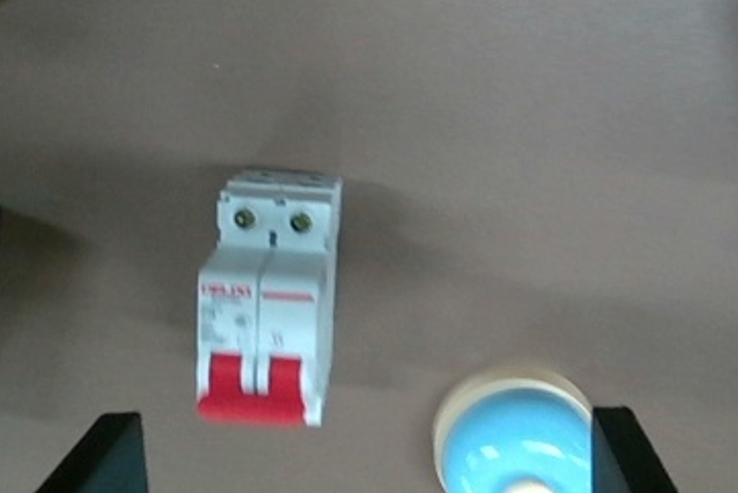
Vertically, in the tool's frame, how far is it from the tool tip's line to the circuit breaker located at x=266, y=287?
A correction of 0.9 cm up.

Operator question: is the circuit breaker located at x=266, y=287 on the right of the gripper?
no

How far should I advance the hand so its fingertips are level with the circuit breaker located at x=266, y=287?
Estimated 6.7 cm.

